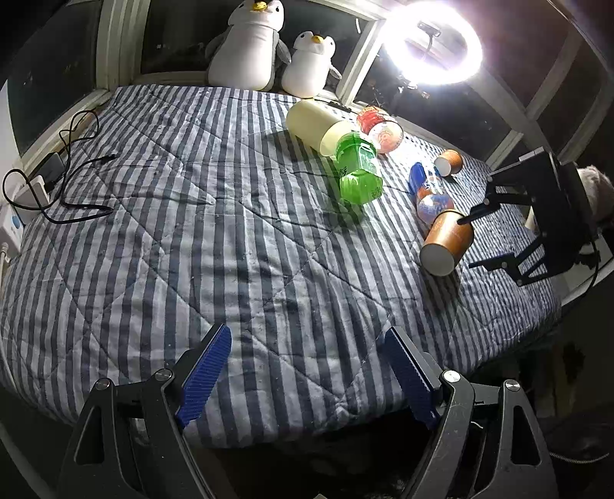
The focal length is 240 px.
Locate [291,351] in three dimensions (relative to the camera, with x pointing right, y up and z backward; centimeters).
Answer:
(-1.5, -7.8, -19.4)

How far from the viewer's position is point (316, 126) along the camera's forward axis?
0.335 m

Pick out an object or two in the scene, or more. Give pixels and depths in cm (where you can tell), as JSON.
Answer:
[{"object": "blue-orange bottle", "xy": [428, 192], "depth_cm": 34.3}, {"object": "cream cylinder", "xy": [315, 125], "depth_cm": 33.6}, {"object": "red-white can", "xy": [380, 129], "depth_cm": 42.2}, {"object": "ring light", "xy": [434, 42]}, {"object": "green bottle", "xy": [359, 173], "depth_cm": 28.9}, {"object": "quilt", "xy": [192, 230], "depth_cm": 22.1}]

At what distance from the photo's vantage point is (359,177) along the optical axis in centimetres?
29.2

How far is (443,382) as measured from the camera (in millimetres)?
71

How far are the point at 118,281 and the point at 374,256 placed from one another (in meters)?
0.285

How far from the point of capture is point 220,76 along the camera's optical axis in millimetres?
419

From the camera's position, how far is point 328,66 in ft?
1.574

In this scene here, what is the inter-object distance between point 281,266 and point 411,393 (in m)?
0.174

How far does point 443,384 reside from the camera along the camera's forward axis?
0.230 ft

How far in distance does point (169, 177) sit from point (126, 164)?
0.084 metres

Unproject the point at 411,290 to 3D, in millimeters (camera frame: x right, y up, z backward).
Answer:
(129, -36, -273)

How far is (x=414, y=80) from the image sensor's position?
0.509 m

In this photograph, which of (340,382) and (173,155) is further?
(173,155)

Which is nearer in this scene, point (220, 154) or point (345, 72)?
point (220, 154)

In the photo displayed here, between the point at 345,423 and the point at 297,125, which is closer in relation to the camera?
the point at 345,423

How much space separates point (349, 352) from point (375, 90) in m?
0.777

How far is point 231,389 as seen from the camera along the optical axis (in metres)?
0.161
